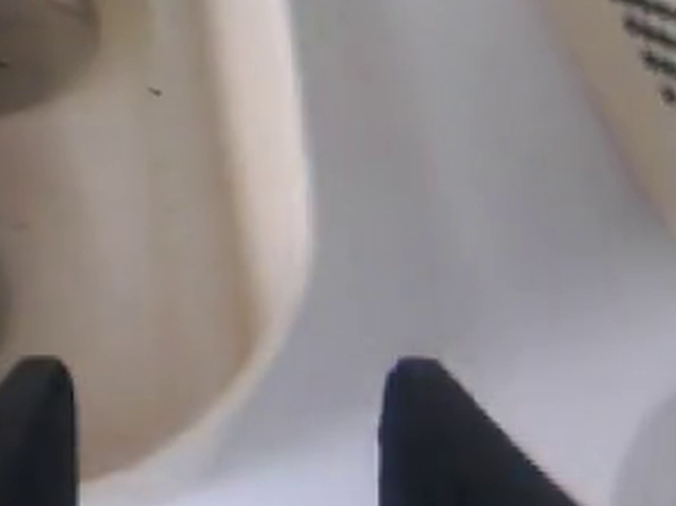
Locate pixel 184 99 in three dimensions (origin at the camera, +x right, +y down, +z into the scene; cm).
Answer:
(-5.3, -5.4, 38.9)

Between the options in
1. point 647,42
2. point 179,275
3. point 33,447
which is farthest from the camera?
point 179,275

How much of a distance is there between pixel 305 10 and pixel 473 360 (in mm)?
139

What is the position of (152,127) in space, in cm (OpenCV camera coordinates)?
(-6.4, -4.3, 38.5)

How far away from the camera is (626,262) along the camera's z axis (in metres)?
0.388

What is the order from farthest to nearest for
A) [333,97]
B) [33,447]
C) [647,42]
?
[333,97] > [647,42] > [33,447]

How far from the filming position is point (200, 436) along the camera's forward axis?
222 millimetres

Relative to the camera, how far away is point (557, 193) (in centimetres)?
39.4

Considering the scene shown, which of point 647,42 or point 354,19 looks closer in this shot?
point 647,42

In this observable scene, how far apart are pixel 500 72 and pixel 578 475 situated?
0.139 m

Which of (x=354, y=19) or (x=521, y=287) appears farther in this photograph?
(x=354, y=19)

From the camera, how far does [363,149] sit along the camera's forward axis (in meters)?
0.394

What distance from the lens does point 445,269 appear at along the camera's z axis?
0.383 metres

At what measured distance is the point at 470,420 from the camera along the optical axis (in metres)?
0.105

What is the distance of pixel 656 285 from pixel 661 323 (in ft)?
0.043

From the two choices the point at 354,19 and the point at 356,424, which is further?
the point at 354,19

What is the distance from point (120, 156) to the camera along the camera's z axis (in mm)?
382

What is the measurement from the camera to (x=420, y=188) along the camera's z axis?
39.1 centimetres

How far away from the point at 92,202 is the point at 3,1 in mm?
78

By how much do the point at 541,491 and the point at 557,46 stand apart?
337mm

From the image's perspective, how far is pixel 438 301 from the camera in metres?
0.379

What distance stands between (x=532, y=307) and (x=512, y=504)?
0.295 metres

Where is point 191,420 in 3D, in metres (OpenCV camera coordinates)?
(-0.046, 0.052, 0.356)
